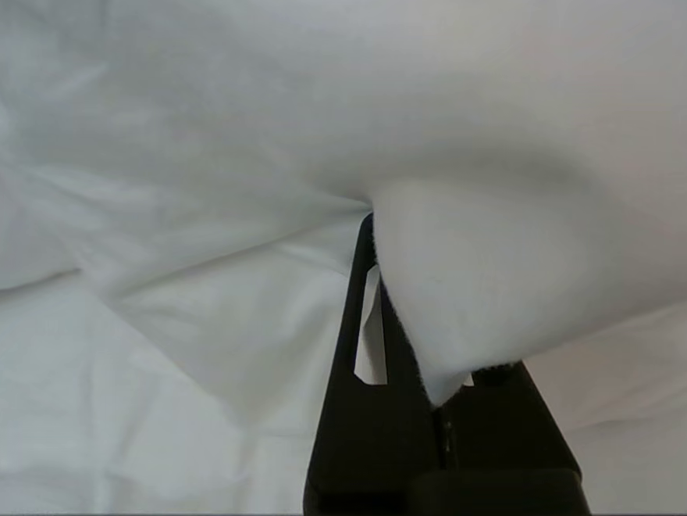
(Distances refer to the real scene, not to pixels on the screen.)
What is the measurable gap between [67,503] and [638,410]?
27.6 cm

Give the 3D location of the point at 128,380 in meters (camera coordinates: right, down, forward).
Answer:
(-0.125, 0.071, 0.303)

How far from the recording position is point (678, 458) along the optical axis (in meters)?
0.178

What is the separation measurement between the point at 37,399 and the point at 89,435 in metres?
0.055

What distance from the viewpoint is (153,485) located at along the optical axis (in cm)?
25.8

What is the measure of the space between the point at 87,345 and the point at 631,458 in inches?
12.10

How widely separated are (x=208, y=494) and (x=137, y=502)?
0.039 metres

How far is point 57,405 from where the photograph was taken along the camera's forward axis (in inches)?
12.32

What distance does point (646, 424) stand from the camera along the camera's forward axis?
18.7 centimetres

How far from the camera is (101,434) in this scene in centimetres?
28.9

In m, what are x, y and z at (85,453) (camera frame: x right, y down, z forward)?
(-0.141, 0.107, 0.285)

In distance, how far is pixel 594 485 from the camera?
184 millimetres

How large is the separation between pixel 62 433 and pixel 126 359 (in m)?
0.052

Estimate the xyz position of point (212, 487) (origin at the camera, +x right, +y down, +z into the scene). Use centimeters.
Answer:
(-6.2, 11.0, 24.7)

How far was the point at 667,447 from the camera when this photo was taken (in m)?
0.181

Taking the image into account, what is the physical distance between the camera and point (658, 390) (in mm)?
189

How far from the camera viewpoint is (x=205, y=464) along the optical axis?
25.6cm

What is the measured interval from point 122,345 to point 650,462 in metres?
0.286
